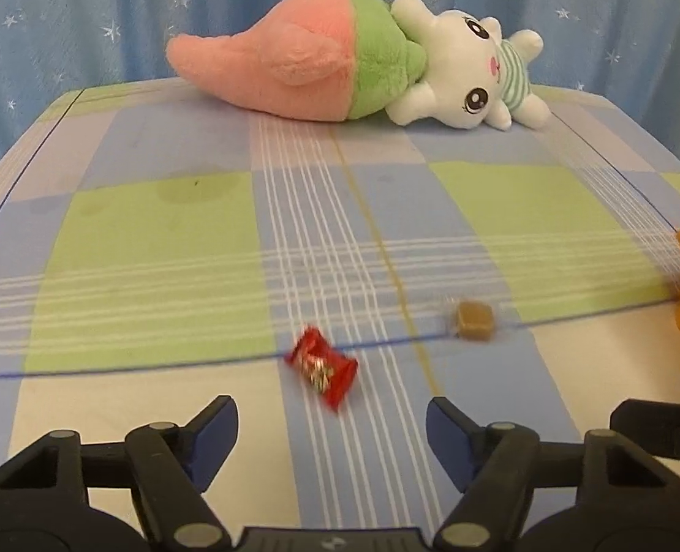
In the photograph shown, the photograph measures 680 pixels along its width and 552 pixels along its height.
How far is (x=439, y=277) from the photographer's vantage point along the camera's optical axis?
28.1 cm

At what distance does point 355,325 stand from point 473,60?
28.6 centimetres

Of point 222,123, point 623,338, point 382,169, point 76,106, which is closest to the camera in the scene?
point 623,338

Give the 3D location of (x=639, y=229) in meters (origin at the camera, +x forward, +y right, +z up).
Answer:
(0.341, 0.264, 0.044)

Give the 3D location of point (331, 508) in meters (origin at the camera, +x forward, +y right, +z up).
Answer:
(0.178, -0.003, -0.099)

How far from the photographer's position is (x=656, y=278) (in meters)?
0.30

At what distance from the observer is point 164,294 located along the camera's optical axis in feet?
0.84

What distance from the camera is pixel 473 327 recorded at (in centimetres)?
24.5

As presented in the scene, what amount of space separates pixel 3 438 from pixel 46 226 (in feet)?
0.58

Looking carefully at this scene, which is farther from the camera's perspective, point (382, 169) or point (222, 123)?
point (222, 123)

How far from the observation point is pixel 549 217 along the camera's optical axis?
33.8 cm

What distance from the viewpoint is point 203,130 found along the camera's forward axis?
1.316 feet

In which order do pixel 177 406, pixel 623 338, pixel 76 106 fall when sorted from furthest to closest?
pixel 76 106 > pixel 623 338 > pixel 177 406

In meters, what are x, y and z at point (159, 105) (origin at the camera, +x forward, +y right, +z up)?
(0.448, -0.195, 0.187)

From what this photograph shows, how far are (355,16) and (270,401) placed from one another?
1.021 feet

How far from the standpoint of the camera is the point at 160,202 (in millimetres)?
319

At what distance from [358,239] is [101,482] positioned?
0.780 feet

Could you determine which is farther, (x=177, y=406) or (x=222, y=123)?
(x=222, y=123)

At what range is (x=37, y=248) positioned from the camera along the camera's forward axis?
0.913 ft

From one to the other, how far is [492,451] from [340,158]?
31.4cm

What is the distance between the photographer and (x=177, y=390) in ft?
0.70

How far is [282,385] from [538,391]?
0.14 meters
